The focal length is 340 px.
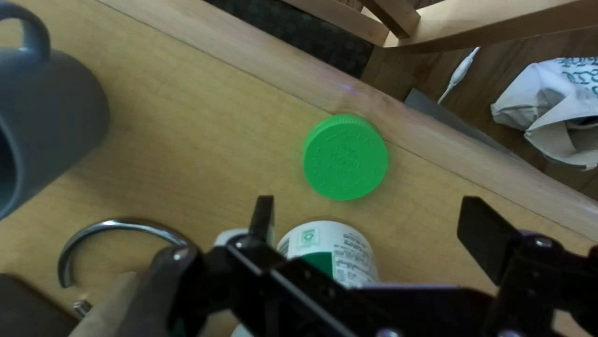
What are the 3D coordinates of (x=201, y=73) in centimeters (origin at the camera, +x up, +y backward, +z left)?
(6.4, -22.9, 6.7)

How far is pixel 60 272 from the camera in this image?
11.21 inches

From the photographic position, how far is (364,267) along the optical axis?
226 mm

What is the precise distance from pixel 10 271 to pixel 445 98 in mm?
1042

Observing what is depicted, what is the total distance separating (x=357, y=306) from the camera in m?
0.077

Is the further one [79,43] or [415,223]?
[415,223]

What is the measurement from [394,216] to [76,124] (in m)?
0.226

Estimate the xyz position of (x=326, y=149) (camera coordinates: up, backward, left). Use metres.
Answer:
(0.014, -0.228, -0.016)

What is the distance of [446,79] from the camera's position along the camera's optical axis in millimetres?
1002

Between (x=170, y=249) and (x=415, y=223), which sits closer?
(x=170, y=249)

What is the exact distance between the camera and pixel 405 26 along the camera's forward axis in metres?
0.415

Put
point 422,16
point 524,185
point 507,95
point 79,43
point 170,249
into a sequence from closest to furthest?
point 170,249 < point 79,43 < point 524,185 < point 422,16 < point 507,95

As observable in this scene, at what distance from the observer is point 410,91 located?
101.0cm

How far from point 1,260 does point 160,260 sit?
289 mm

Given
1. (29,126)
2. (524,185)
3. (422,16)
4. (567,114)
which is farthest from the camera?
(567,114)

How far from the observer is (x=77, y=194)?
0.268 m

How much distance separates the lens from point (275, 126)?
24.4 cm

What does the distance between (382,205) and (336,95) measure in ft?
0.308

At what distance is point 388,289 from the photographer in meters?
0.096

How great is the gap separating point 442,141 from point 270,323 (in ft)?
0.656

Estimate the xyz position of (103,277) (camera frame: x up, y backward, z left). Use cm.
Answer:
(-9.4, -29.8, 17.2)

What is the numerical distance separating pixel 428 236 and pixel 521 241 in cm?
16.5

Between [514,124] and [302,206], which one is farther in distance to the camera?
[514,124]
